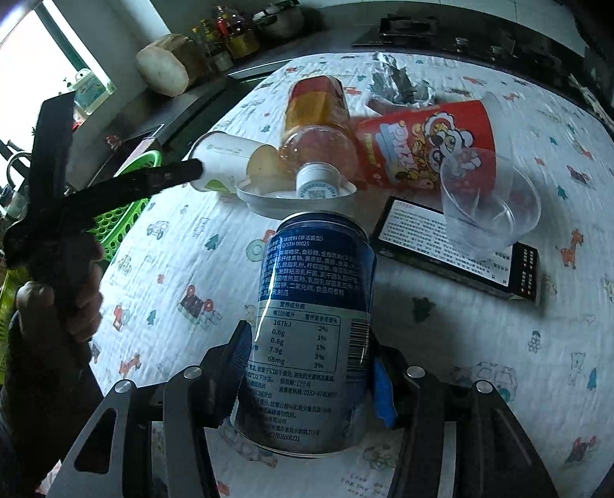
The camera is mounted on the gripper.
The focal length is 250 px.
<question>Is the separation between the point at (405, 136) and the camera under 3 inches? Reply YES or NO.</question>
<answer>NO</answer>
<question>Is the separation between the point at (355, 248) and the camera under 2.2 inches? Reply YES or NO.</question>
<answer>NO</answer>
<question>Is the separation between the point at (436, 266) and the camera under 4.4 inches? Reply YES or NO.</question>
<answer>NO</answer>
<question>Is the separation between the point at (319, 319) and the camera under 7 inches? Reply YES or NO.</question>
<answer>YES</answer>
